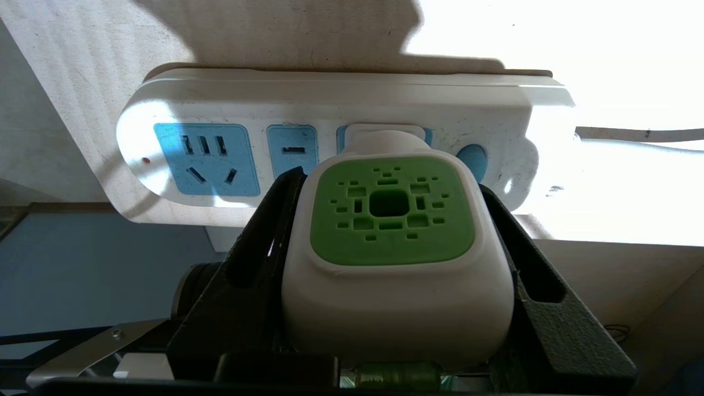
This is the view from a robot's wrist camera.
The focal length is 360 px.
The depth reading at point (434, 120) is 121 millimetres.
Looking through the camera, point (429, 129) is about 123 millimetres away.
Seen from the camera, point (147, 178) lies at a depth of 137 millimetres.
